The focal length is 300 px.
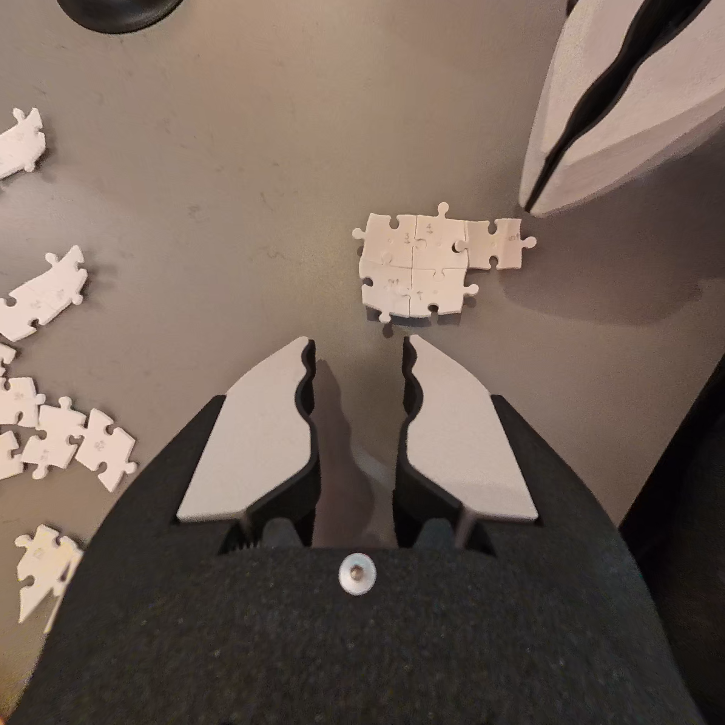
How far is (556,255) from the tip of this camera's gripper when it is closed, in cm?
11.5

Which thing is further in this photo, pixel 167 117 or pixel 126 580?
pixel 167 117

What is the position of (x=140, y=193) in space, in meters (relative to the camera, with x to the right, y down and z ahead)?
(-0.127, -0.097, 0.175)

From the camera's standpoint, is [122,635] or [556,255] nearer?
[122,635]

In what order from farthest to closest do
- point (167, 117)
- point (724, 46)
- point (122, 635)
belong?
point (167, 117)
point (724, 46)
point (122, 635)

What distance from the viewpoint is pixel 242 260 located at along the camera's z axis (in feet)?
0.55

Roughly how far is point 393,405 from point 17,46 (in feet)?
1.04

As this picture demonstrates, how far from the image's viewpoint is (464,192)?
166 millimetres

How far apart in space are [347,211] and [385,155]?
3.9cm

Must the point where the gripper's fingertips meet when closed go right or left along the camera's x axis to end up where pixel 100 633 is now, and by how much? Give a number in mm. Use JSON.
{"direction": "left", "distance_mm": 38}

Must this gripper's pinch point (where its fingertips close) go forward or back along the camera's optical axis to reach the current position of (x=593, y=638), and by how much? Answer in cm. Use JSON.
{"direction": "back", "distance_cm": 10.1}

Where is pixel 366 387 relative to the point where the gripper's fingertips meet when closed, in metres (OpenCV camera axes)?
(0.004, 0.023, 0.016)

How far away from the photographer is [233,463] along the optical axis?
0.07 metres

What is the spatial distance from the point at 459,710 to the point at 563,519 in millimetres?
38

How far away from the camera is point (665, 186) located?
0.16 meters

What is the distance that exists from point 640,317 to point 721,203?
75 mm

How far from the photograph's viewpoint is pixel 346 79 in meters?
0.18

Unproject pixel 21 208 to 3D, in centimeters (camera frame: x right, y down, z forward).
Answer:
(-19.8, -9.0, 17.6)

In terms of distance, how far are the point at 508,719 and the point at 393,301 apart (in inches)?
5.55

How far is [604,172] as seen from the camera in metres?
0.10

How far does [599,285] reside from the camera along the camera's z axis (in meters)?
0.16

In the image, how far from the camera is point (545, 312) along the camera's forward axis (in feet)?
0.52

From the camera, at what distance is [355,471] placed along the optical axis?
15.5cm

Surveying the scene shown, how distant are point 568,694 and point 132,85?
30.0 cm

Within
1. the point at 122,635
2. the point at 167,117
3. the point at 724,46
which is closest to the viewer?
the point at 122,635

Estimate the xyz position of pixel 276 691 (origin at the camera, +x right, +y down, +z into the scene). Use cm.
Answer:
(-1.1, 4.1, 3.8)
